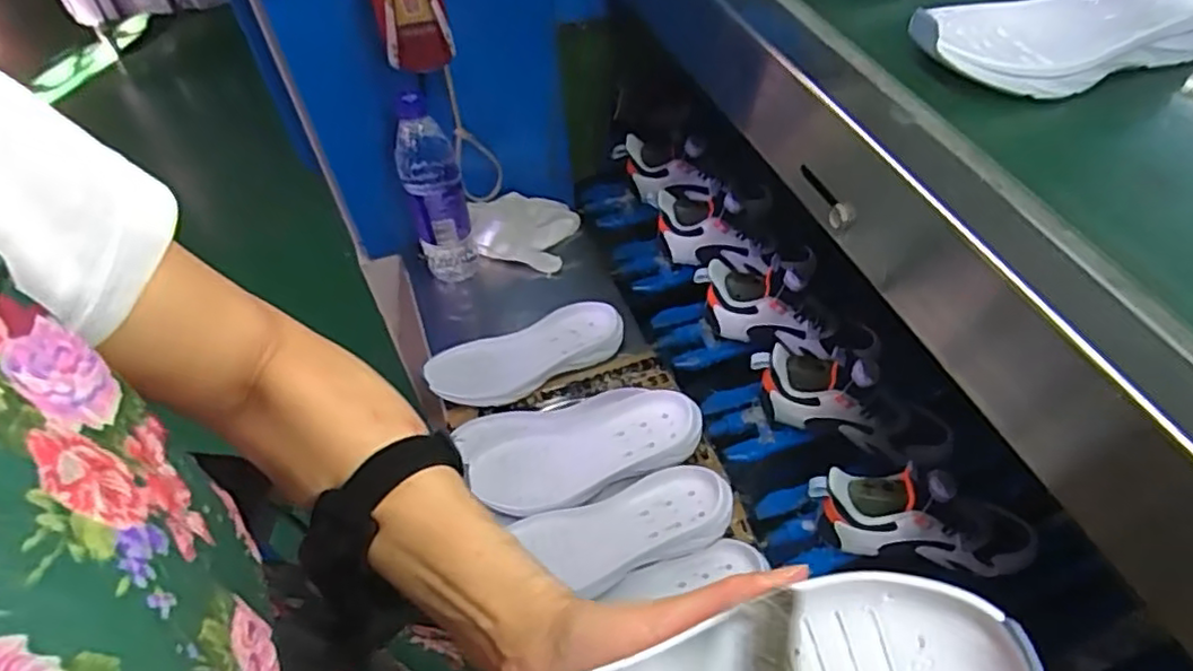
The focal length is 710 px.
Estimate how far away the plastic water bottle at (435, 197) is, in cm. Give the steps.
Endpoints: (405, 90), (463, 279)
True span ≈ 22.3 cm
Span in pixels = sqrt((463 - 405)^2 + (279 - 90)^2) = 198 px
Distance = focal length * true span / span in pixels = 710 * 22.3 / 198 = 80.0 cm
